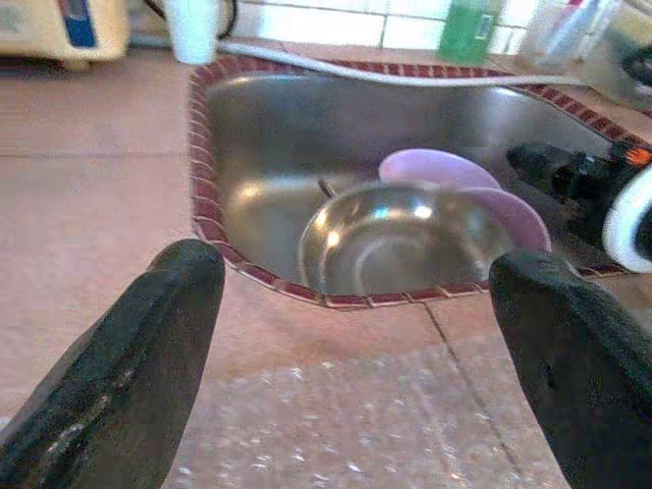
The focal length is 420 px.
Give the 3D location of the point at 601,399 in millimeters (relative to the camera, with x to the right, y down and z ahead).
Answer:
(42, 24, 63)

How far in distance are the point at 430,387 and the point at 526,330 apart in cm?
8.7

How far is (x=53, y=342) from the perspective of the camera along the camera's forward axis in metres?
0.15

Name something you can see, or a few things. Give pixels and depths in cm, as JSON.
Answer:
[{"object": "metal bowl", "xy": [392, 239], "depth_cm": 38.9}]

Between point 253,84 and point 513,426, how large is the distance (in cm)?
37.6

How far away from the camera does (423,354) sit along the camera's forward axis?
17.5 centimetres

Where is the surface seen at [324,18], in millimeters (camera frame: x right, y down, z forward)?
(-6, -270, 481)

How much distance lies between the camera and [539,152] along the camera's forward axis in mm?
277

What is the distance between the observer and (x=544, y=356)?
0.08 m

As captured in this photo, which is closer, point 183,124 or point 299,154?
point 183,124

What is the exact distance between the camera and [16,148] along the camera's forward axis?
0.795ft

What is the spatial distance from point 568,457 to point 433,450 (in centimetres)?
8.1

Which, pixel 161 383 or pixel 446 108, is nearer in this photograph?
pixel 161 383

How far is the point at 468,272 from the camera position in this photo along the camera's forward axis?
0.36 meters

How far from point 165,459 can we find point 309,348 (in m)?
0.10

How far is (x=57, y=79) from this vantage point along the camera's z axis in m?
0.32

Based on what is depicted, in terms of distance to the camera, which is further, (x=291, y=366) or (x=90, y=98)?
(x=90, y=98)

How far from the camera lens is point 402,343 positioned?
6.99 inches
